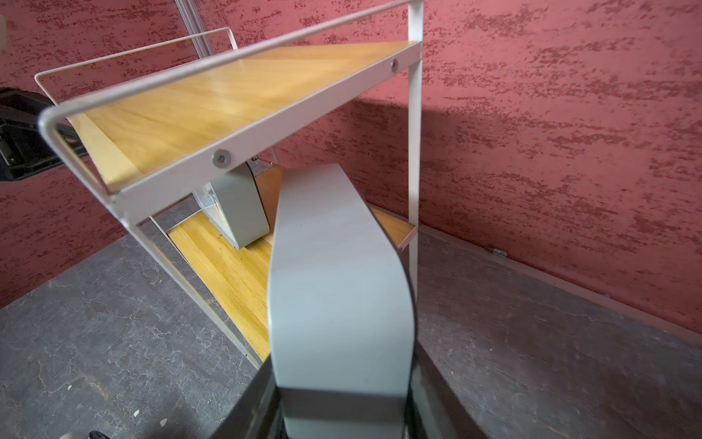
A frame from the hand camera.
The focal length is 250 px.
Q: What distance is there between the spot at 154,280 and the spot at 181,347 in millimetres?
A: 195 mm
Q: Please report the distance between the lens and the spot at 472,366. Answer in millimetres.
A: 323 mm
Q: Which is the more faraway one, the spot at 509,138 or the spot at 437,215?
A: the spot at 437,215
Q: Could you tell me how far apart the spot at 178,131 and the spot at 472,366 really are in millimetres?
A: 389 mm
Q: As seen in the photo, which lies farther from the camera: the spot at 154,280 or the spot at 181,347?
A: the spot at 154,280
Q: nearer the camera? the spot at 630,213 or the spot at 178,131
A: the spot at 178,131
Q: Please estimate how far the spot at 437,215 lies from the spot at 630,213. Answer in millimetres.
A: 260 mm
